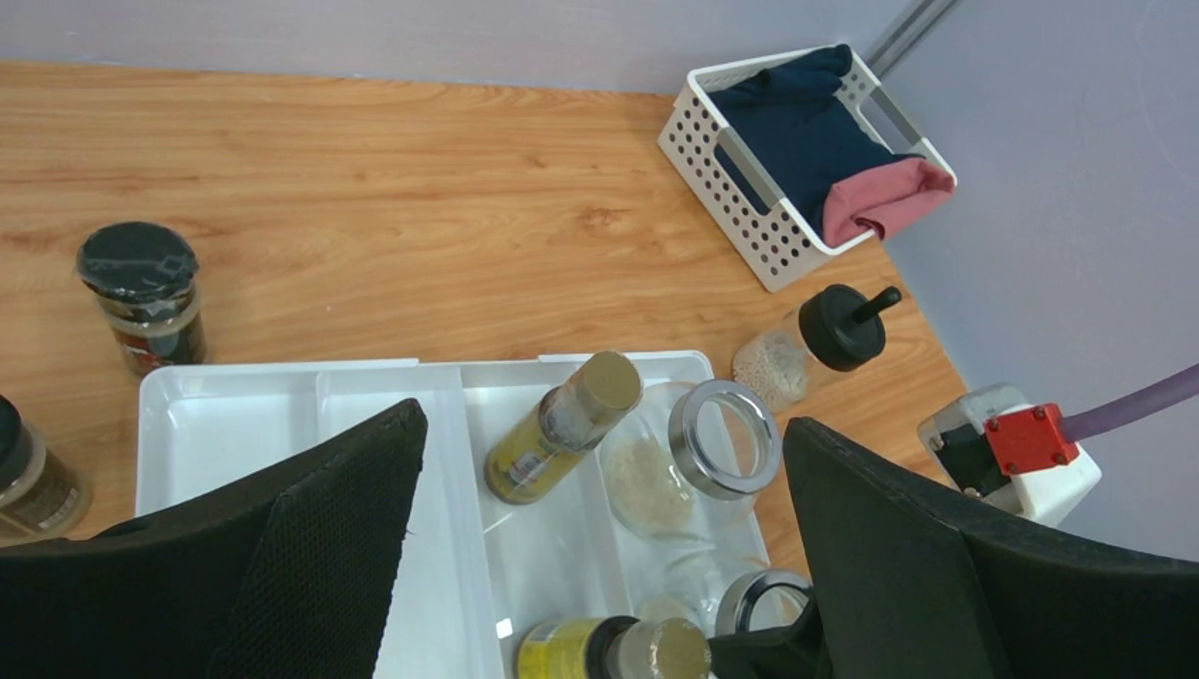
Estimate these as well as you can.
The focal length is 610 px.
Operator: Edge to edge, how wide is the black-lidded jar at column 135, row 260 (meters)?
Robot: 0.047 meters
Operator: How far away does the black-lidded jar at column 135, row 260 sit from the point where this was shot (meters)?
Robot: 0.257 meters
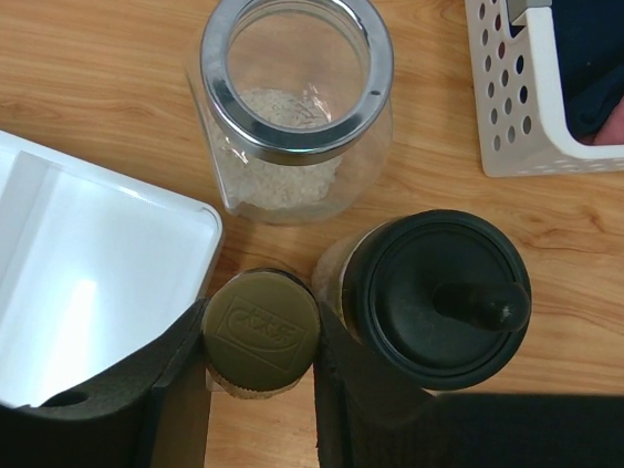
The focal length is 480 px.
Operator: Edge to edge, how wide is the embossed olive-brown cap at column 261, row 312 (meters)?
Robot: 0.028 meters
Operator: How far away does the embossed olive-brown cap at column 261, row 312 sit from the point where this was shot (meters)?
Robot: 0.113 meters
